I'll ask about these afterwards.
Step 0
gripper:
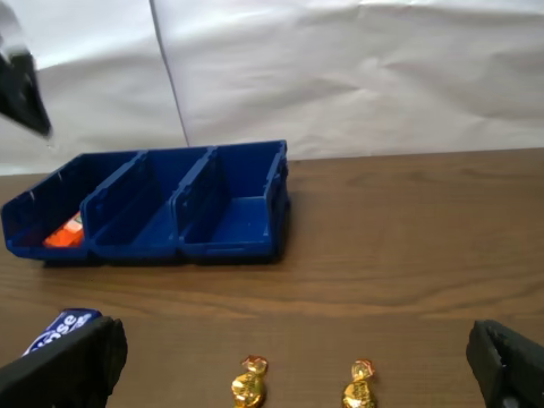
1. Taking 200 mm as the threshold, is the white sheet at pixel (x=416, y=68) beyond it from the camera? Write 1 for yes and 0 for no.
1
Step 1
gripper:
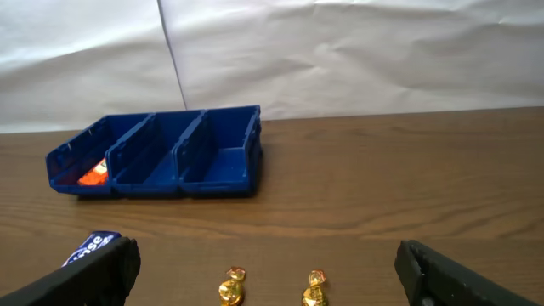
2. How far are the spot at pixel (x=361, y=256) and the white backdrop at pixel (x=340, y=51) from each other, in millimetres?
384 mm
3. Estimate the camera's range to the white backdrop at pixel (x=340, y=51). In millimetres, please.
524 mm
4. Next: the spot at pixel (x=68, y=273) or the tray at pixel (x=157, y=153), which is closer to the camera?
The spot at pixel (x=68, y=273)
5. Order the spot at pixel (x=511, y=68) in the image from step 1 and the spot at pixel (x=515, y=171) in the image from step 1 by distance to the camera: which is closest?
The spot at pixel (x=515, y=171) in the image from step 1
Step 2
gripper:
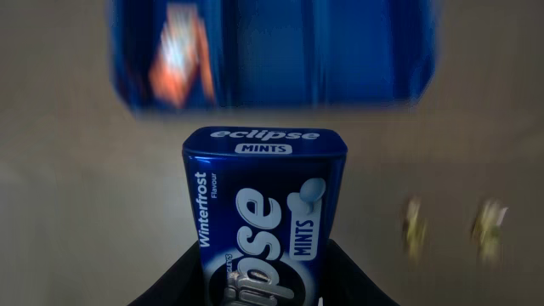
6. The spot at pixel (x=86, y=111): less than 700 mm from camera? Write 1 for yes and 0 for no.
1
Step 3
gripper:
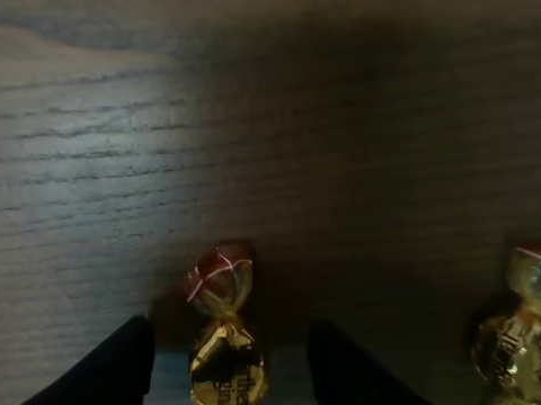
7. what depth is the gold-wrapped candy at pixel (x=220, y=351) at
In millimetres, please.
83 mm
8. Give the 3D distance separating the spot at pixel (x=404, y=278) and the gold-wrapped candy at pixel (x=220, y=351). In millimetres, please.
54 mm
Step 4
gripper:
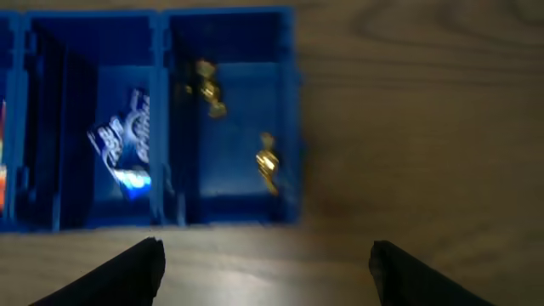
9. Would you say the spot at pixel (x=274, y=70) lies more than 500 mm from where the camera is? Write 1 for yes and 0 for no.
0
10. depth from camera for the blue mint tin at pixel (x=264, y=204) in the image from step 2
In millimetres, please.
63 mm
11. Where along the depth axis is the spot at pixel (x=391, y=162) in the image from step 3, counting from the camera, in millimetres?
98 mm
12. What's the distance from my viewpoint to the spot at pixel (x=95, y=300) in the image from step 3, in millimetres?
95 mm
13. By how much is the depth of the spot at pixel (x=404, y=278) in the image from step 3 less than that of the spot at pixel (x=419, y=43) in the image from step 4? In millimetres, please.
191 mm
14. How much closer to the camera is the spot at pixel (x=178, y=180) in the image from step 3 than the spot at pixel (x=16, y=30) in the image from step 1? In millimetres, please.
495 mm
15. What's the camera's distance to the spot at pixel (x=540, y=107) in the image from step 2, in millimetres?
313 mm
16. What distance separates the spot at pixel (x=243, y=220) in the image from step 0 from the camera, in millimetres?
475 mm
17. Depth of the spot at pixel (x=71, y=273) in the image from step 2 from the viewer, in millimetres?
320 mm
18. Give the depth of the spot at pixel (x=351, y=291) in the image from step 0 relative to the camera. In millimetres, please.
339 mm
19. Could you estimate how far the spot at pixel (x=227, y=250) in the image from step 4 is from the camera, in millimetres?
265 mm
